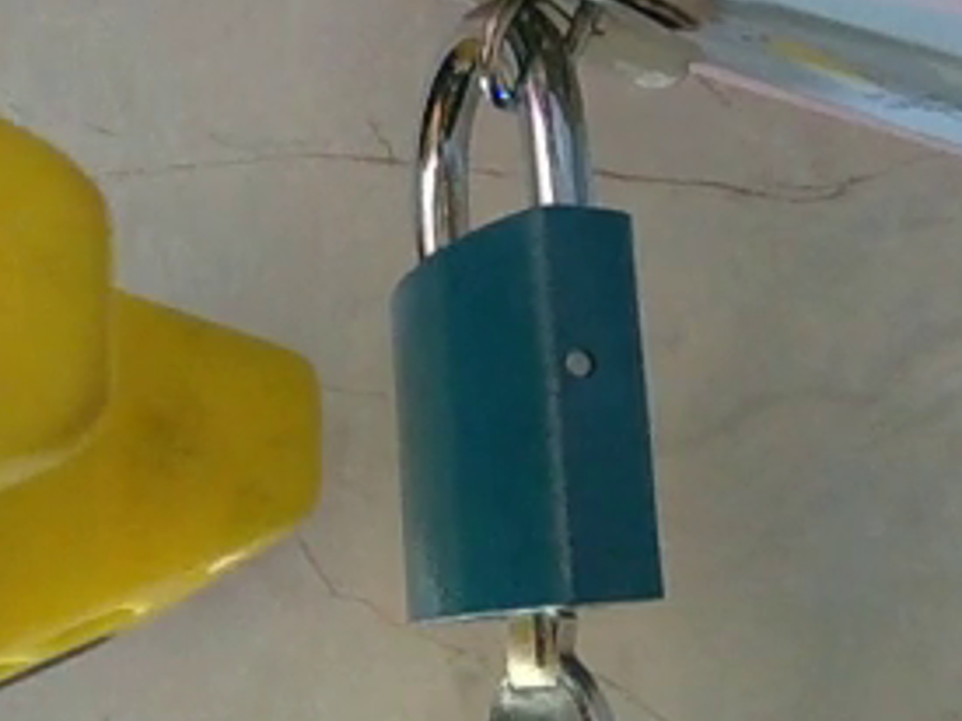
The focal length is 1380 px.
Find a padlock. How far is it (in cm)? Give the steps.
Position in the image: (526, 456)
Edges: (485, 21), (536, 607)
Size in the image = √((536 − 485)² + (607 − 21)²) = 588 px
True size ≈ 3.8 cm
Depth = focal length × true size / size in the image = 1380 × 3.8 / 588 = 8.9 cm
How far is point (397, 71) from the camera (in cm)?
16.4
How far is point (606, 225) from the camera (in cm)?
8.4
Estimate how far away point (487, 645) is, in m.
0.143
